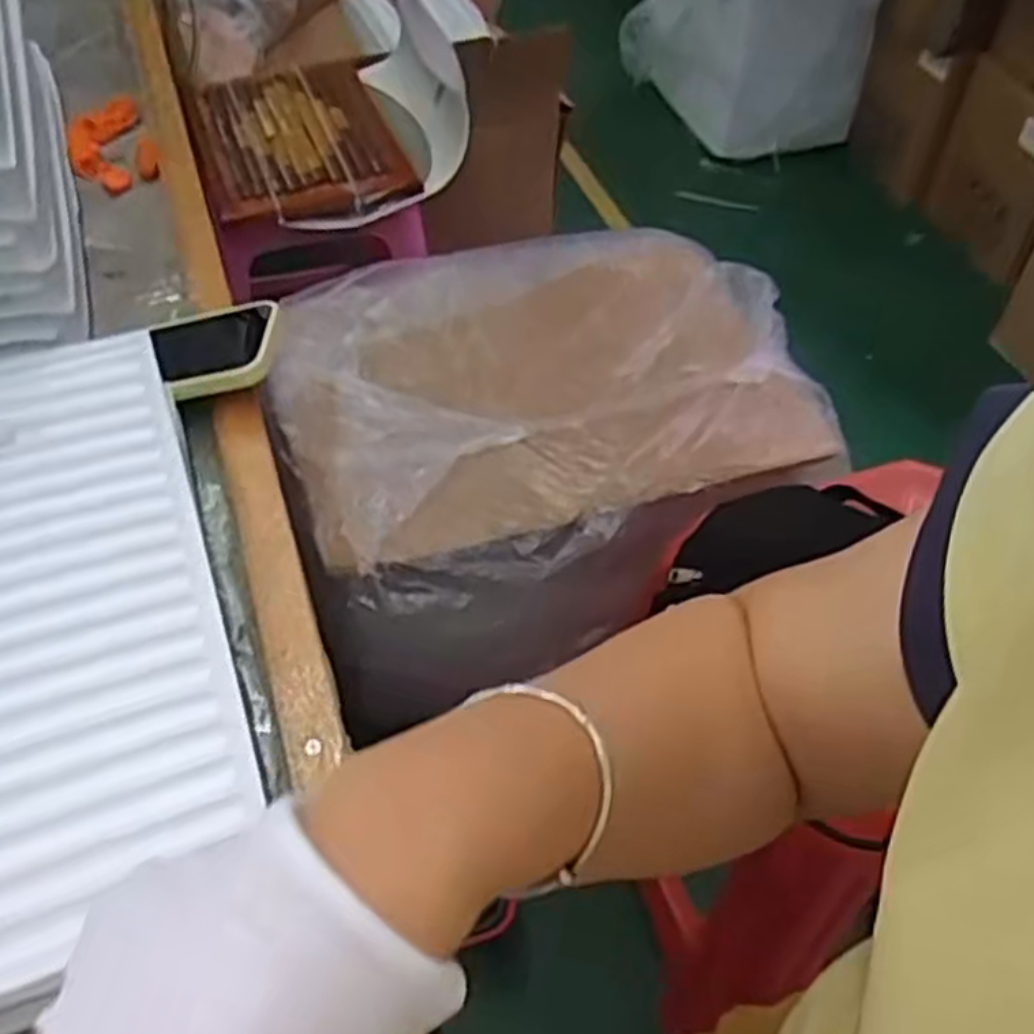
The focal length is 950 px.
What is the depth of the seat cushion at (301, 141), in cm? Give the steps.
Opposite edges: (202, 173), (394, 135)
Real size ≈ 26.0 cm
Apparent size = √((394 - 202)² + (173 - 135)²) = 196 px
Depth = focal length · real size / apparent size = 950 · 26.0 / 196 = 126.0 cm
